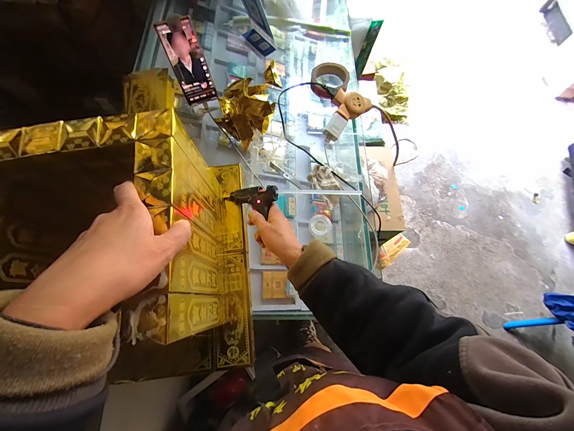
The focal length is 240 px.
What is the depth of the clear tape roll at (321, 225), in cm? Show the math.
Opposite edges: (308, 225), (332, 225)
Actual span across the line of sight: about 5.1 cm
Span in pixels = 332 - 308 = 24 px
Depth = focal length * actual span / span in pixels = 240 * 5.1 / 24 = 51.0 cm
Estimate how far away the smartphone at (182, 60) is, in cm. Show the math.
Opposite edges: (170, 17), (204, 101)
Actual span across the line of sight: about 20.3 cm
Span in pixels = sqrt((204 - 170)^2 + (101 - 17)^2) = 91 px
Depth = focal length * actual span / span in pixels = 240 * 20.3 / 91 = 53.5 cm
